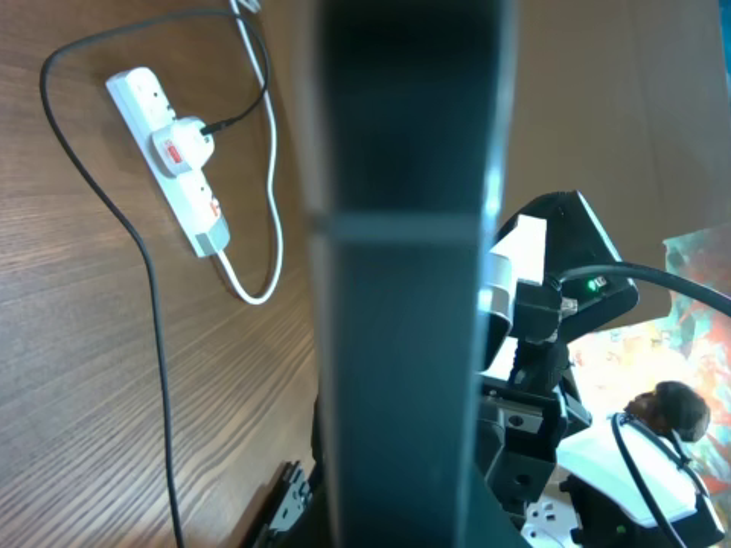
Input: Is distance camera to the spot at 154,23 smaller than 100 centimetres?
Output: Yes.
Input: Estimate the distance between the camera and the spot at 169,37. Measure in cm.
Output: 62.2 centimetres.
Input: Estimate the distance between the camera and the spot at 192,267. Measure in cm.
Output: 57.2 centimetres.
Input: What's the camera's distance to the spot at 102,497 in cm?
Output: 39.7 centimetres.
Input: What depth would a depth sensor at the camera report for the spot at 351,285 in cm?
Output: 5.0 centimetres.
Input: How far away does the spot at 90,50 sit from the point where this was shot in cm?
Output: 48.6 centimetres.
Input: Between the spot at 169,37 and the spot at 31,515, what's the distance in cm?
Output: 52.7 centimetres.
Input: How far is the spot at 31,515 from me, looking through this camera in cm?
Output: 34.3 centimetres.
